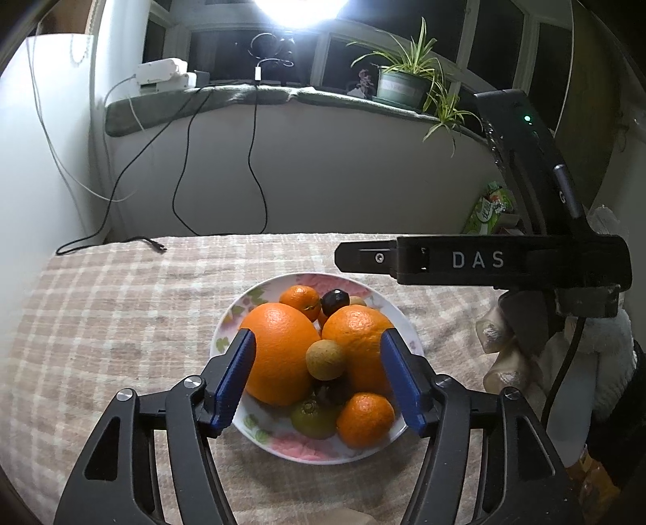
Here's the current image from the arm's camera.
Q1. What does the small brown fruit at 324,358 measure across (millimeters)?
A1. 24 mm

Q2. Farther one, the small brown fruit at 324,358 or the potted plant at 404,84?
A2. The potted plant

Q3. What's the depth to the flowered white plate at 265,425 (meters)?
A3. 0.146 m

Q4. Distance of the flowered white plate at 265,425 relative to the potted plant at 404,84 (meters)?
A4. 0.724 m

